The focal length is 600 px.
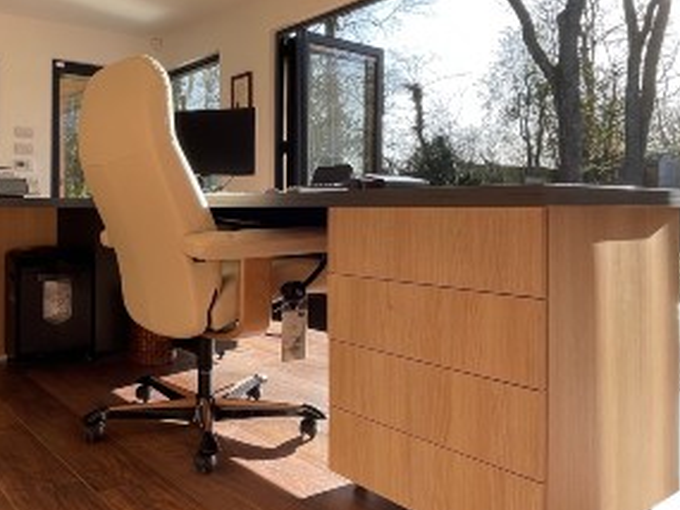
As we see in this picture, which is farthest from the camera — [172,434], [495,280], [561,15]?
[561,15]

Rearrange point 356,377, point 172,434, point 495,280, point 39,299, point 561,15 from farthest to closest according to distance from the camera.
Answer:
point 561,15 → point 39,299 → point 172,434 → point 356,377 → point 495,280

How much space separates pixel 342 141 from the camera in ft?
13.7

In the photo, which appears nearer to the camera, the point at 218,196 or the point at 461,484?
the point at 461,484

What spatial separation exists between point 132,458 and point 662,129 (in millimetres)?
2449

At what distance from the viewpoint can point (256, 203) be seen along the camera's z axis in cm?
165

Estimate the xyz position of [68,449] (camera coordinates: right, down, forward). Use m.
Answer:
(-0.82, 0.58, 1.73)

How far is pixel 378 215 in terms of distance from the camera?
4.58 feet

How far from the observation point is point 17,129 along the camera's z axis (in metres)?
4.64

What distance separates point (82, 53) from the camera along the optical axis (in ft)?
16.2

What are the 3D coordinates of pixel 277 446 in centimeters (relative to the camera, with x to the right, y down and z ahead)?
(-21, 57, 189)

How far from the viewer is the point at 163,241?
5.25ft

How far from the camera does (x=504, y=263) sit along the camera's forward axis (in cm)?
121

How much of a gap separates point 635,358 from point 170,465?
3.86 feet

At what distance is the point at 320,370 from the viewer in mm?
2717

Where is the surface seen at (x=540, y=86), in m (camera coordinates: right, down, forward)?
(0.93, -0.84, 3.16)

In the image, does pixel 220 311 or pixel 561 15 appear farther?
pixel 561 15

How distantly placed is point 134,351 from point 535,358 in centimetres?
213

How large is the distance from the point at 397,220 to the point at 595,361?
0.46 m

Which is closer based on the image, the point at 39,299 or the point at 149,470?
the point at 149,470

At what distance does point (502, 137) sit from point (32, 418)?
2.59 m

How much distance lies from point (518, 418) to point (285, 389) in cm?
135

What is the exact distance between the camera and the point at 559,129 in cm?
311
